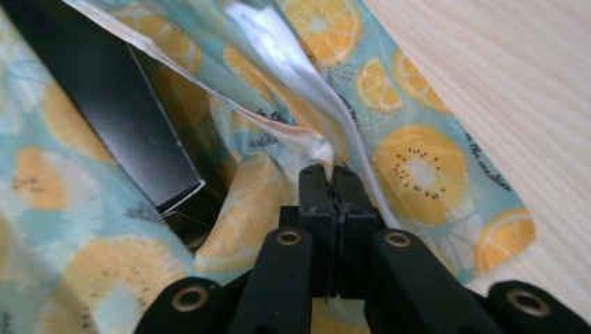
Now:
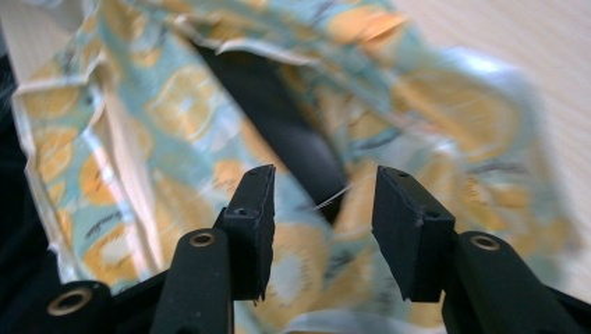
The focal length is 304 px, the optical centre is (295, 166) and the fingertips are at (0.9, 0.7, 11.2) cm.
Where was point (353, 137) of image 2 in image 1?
[239, 127]
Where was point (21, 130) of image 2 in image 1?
out of view
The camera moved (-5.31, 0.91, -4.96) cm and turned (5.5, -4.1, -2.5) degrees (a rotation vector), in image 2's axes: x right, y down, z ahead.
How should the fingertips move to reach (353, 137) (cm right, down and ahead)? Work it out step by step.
Match in image 1: (239, 127)
Lens distortion: small
Without the rotation = (239, 127) rotated by (-5.5, 4.1, 2.5) degrees = (263, 155)
Disparity in x = 263 - 353 = -90 px
Pixels from centre = 263 - 295 = -32 px
Depth = (focal length * move right - pixels from centre * move ahead) / disparity = (304 * (-5.31) - (-32) * (-4.96)) / (-90) = (-1614.24 - 158.72) / (-90) = -1772.96 / (-90) = 19.7 cm
Right of the camera = (x - centre x) * depth / focal length = (353 - 295) * 19.7 / 304 = 3.8 cm
Down from the camera = (y - centre y) * depth / focal length = (137 - 166) * 19.7 / 304 = -1.9 cm
From the fingertips = (right, down, depth) - fingertips = (3.8, -1.9, 19.7) - (0.9, 0.7, 11.2) = (2.9, -2.6, 8.5) cm
Between the fingers? no
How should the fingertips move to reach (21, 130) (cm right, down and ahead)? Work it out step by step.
Match in image 1: out of view, so can't triangulate
Estimated depth ~ 23.3 cm
Right of the camera ~ -21.2 cm
Down from the camera ~ -2.9 cm
From the fingertips = (right, down, depth) - fingertips = (-21.2, -2.9, 23.3) - (0.9, 0.7, 11.2) = (-22.1, -3.6, 12.1) cm
Between the fingers? no
